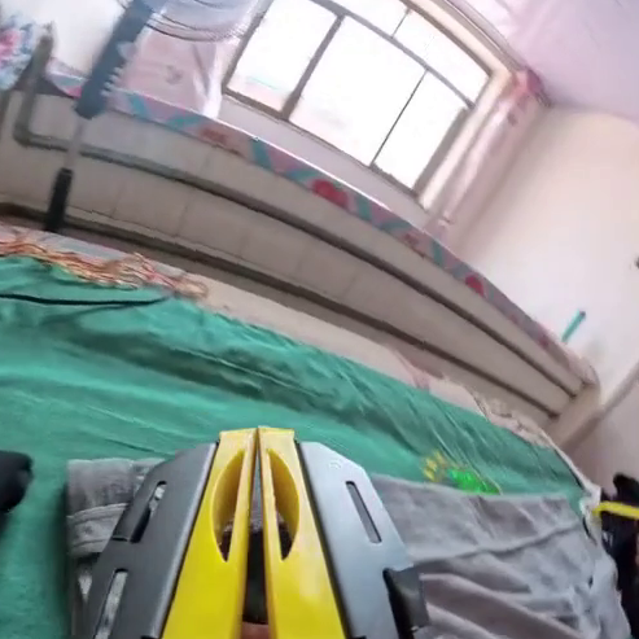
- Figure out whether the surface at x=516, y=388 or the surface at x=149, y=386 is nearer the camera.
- The surface at x=149, y=386, by the look of it.
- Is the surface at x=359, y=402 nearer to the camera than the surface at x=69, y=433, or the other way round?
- Should be the surface at x=69, y=433.
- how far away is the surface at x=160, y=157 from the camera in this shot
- It's about 1.3m away.
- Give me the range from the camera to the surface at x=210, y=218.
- Around 1.4m.
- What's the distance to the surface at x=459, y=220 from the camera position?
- It's about 4.3m away.
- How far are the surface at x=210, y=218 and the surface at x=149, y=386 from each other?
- About 1.1m apart.
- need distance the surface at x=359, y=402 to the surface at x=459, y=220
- They're about 4.1m apart.
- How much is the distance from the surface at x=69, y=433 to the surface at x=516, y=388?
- About 2.7m, straight-line.
